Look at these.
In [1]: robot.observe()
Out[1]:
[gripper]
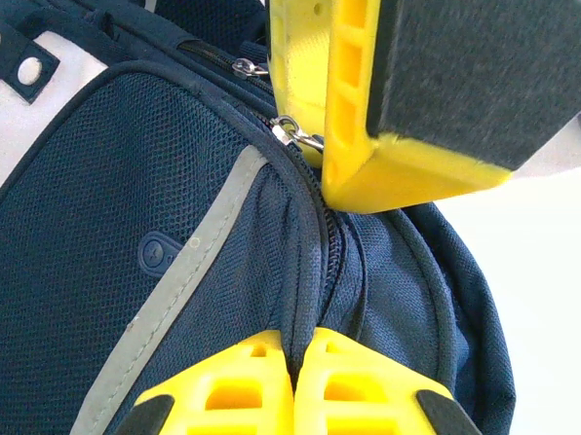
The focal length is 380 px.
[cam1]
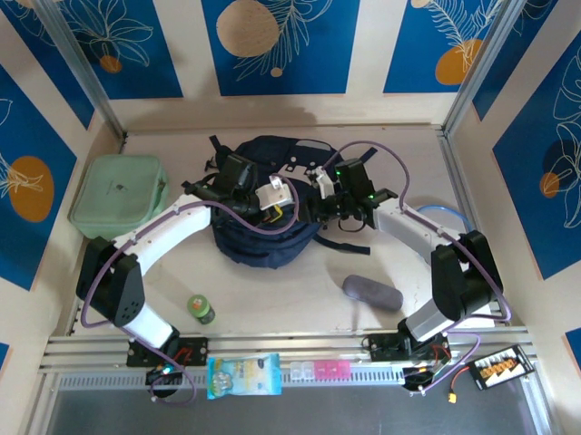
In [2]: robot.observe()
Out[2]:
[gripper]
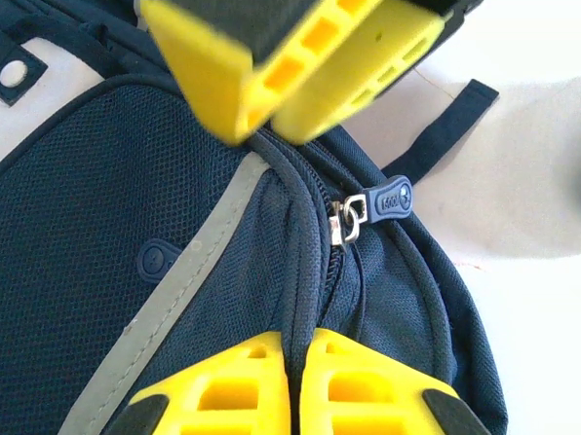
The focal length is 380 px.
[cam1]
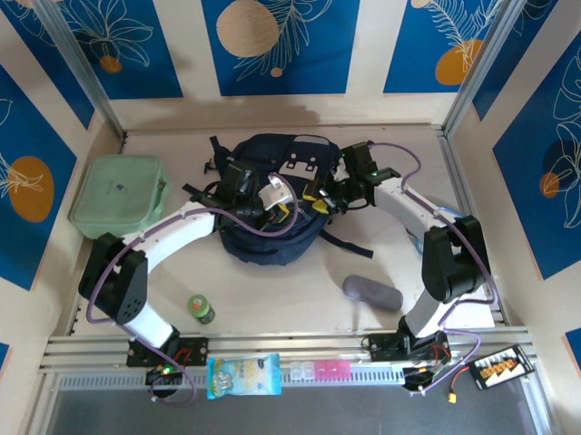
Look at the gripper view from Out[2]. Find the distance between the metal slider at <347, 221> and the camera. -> 110mm.
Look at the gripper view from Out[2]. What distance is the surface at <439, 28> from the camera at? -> 118mm.
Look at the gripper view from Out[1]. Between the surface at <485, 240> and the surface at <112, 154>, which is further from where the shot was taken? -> The surface at <485, 240>.
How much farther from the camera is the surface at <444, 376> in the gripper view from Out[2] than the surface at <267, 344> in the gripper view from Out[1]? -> 39mm.
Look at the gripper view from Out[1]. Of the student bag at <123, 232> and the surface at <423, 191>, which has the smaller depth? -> The surface at <423, 191>.
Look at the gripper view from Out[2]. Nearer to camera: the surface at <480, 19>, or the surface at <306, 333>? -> The surface at <306, 333>.
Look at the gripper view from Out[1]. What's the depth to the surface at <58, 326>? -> 122mm.
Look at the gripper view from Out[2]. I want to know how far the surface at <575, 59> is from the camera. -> 312mm.
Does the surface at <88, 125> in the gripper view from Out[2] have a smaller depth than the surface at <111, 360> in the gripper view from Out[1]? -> No.
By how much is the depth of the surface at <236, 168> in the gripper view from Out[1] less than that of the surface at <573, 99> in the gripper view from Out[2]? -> 190mm.
